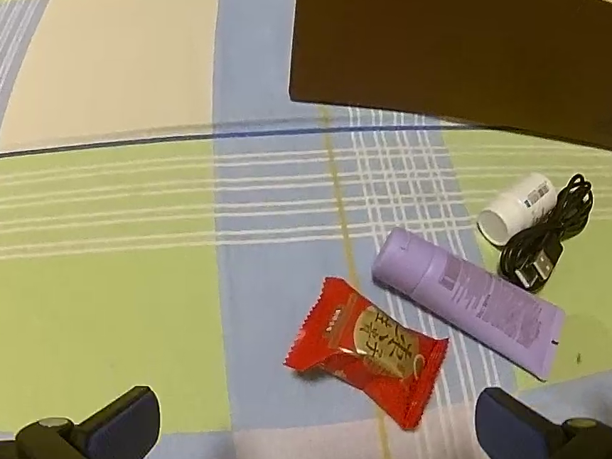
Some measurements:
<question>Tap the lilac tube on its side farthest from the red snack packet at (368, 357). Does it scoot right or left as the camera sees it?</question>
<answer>left</answer>
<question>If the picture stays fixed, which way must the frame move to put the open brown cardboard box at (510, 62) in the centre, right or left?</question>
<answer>right</answer>
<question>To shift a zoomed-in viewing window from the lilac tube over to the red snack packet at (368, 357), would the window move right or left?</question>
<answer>left</answer>
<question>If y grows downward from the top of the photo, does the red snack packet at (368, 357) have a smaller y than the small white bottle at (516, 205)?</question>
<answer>no</answer>
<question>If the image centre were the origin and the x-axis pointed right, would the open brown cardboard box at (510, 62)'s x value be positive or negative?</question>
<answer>positive</answer>
